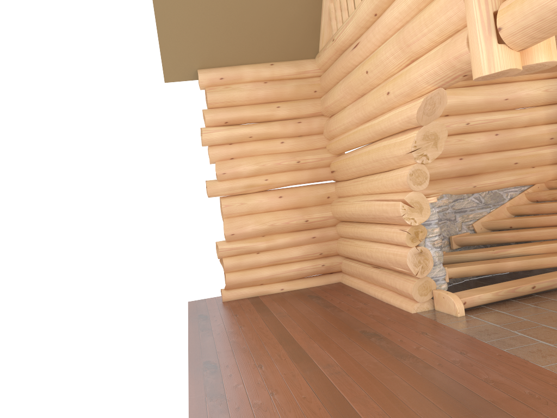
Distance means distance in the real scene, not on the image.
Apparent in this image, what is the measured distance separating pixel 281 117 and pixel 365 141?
2194mm

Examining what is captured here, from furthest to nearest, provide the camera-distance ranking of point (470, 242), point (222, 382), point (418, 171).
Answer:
1. point (470, 242)
2. point (418, 171)
3. point (222, 382)

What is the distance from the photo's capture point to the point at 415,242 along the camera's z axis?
6.47 meters

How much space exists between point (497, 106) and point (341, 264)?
3.94 meters

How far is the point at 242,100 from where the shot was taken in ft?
29.9

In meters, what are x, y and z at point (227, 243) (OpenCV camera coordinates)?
(-0.97, 0.65, 9.10)

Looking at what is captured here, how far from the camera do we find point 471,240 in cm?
775

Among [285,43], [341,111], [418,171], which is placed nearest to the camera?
[418,171]

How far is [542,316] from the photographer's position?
5592 millimetres

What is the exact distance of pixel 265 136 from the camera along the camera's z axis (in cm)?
917

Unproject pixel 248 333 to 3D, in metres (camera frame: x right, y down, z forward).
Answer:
(-0.41, 1.71, 6.63)

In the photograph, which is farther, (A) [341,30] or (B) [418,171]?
(A) [341,30]

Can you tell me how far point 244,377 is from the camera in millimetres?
4929

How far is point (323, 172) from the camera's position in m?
9.48

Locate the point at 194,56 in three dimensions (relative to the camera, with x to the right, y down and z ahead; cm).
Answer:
(-154, -280, 885)

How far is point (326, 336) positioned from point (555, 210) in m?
4.43

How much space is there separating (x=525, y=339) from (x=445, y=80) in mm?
2821

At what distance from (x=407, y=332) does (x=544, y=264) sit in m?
2.66

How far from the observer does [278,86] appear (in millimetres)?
9187

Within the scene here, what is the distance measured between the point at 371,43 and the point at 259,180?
3.41 meters

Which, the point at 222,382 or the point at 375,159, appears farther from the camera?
the point at 375,159

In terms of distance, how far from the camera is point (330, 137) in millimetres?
9230

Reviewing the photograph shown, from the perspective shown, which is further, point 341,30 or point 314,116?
point 314,116
